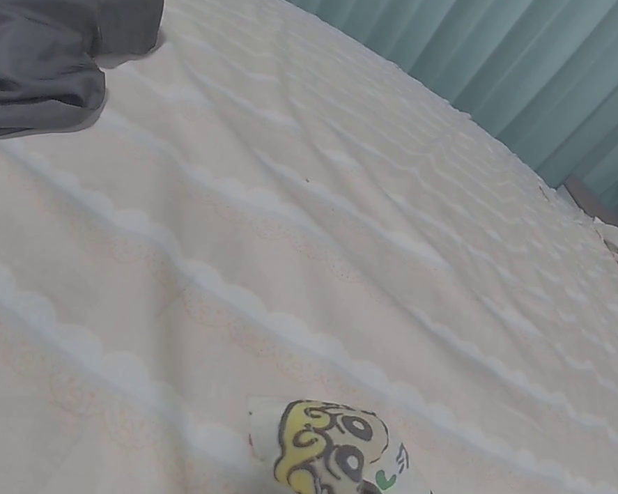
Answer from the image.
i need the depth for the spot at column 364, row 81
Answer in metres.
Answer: 0.651
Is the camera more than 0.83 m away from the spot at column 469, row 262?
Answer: no
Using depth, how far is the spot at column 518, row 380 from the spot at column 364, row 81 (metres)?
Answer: 0.579
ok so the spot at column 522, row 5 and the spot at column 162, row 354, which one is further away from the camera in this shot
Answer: spot at column 522, row 5
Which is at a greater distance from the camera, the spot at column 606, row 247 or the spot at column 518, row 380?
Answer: spot at column 606, row 247
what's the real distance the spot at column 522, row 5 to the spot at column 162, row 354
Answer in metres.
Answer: 1.373
